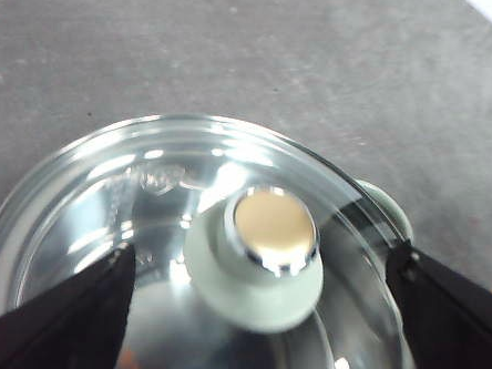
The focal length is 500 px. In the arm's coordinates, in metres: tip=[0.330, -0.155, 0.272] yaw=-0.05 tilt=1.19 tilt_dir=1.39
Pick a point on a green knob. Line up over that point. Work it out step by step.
Green knob: pixel (260, 250)
Where the gripper would land: below the picture
Gap right in the picture ≈ 0.020 m
Gap up in the picture ≈ 0.050 m
Picture right, in the arm's axes = (cos(yaw), sin(yaw)) = (cos(-0.05), sin(-0.05)) = (0.999, -0.050)
Picture up, in the arm's axes = (-sin(yaw), cos(yaw)) = (0.050, 0.999)
Move = gap right × picture right + gap up × picture up = 0.020 × (0.999, -0.050) + 0.050 × (0.050, 0.999) = (0.022, 0.049) m
Target = tip + move = (0.330, -0.155) + (0.022, 0.049) = (0.352, -0.106) m
Length of the move = √(0.022² + 0.049²) = 0.054 m
Already lined up (within 0.02 m)? 0.054 ≥ 0.02, so no
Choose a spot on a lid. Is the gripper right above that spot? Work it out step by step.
Lid: pixel (122, 234)
Where the gripper would land: below the picture
Gap right in the picture ≈ -0.041 m
Gap up in the picture ≈ 0.112 m
Picture right, in the arm's axes = (cos(yaw), sin(yaw)) = (cos(-0.05), sin(-0.05)) = (0.999, -0.050)
Picture up, in the arm's axes = (-sin(yaw), cos(yaw)) = (0.050, 0.999)
Move = gap right × picture right + gap up × picture up = -0.041 × (0.999, -0.050) + 0.112 × (0.050, 0.999) = (-0.035, 0.114) m
Target = tip + move = (0.330, -0.155) + (-0.035, 0.114) = (0.295, -0.041) m
Length of the move = √((-0.035)² + 0.114²) = 0.119 m
Lined up (within 0.02 m)? 0.119 ≥ 0.02, so no
